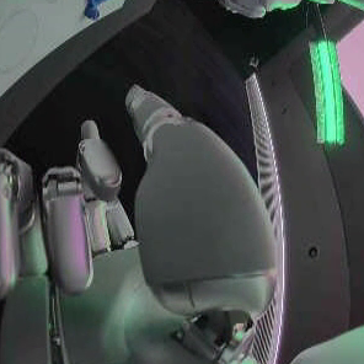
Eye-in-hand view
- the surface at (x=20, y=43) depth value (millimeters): 93
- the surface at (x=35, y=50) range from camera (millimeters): 125
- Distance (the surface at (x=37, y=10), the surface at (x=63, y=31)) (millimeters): 83
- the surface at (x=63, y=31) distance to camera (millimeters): 157
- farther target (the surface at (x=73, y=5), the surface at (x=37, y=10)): surface at (x=73, y=5)
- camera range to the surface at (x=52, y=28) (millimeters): 131
